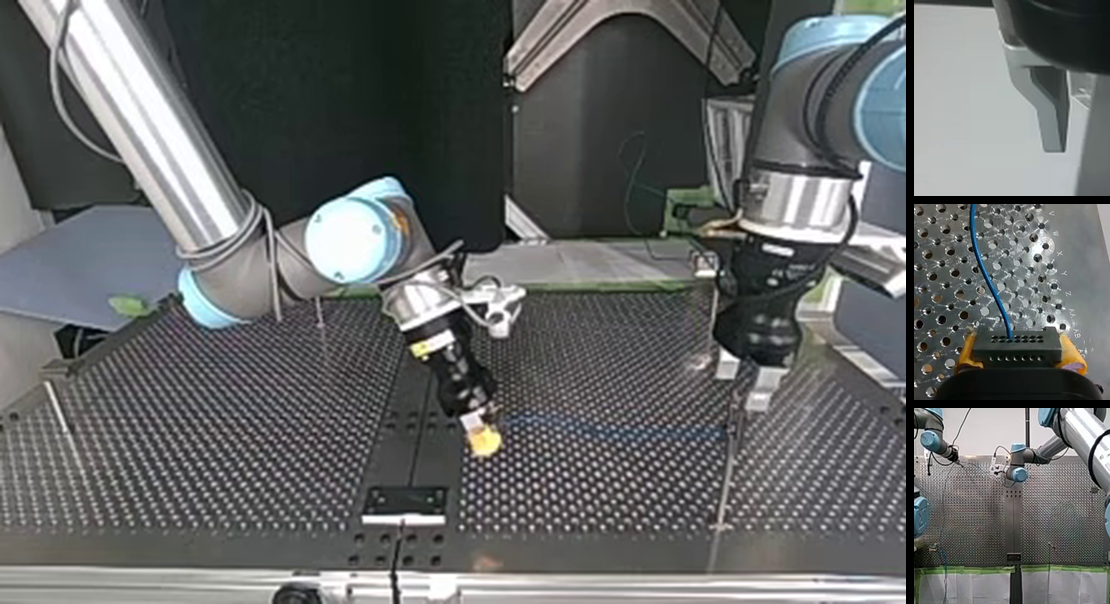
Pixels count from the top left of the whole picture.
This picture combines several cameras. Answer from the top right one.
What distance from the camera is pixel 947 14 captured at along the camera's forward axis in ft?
5.77

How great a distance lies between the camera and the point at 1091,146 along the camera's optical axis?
1.314 ft

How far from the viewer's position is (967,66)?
4.980ft

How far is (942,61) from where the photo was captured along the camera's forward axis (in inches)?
61.28

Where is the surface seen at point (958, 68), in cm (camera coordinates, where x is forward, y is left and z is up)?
(151.4, 14.4, 8.0)

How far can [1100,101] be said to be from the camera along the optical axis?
44.0 cm

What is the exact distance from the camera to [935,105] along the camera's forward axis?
1.39 metres

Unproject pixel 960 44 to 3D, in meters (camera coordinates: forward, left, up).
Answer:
(1.616, 0.148, 0.157)

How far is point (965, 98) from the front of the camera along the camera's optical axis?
1392 millimetres

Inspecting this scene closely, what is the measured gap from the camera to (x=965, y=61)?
5.055 ft

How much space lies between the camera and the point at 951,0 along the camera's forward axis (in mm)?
690

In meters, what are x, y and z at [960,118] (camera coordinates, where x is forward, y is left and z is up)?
(1.328, 0.123, -0.051)

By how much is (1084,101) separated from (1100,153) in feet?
0.26
